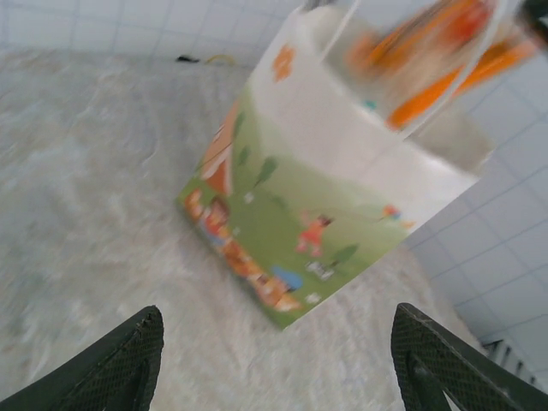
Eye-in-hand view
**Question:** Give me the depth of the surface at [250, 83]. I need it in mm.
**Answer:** Roughly 292 mm.

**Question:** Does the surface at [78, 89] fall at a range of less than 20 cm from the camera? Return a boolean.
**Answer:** False

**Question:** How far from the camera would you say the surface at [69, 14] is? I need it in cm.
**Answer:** Around 46.0 cm.

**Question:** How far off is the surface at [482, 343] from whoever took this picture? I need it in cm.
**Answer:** 63.3 cm or so.

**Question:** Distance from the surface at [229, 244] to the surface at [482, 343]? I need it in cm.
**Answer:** It's about 57.0 cm.

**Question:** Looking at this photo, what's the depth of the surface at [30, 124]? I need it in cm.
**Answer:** Approximately 37.5 cm.

